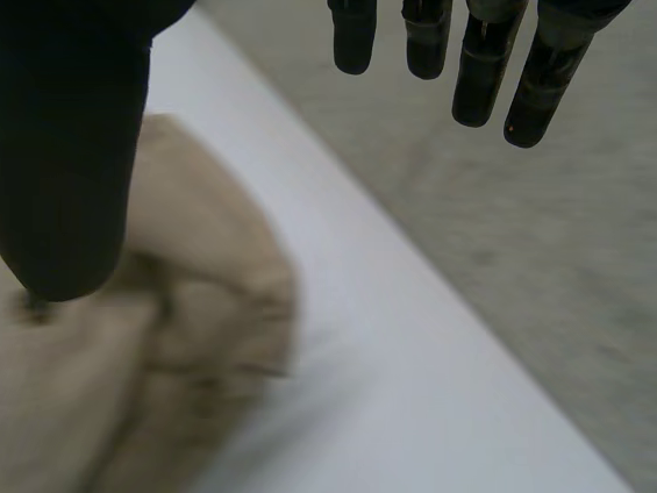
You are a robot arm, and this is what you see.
measured depth of the spot at (581, 251) (mm): 612
measured depth of the spot at (473, 348) (mm): 631
measured depth of the spot at (581, 126) (mm): 596
measured depth of the spot at (643, 390) (mm): 590
measured depth of the spot at (342, 219) (mm): 664
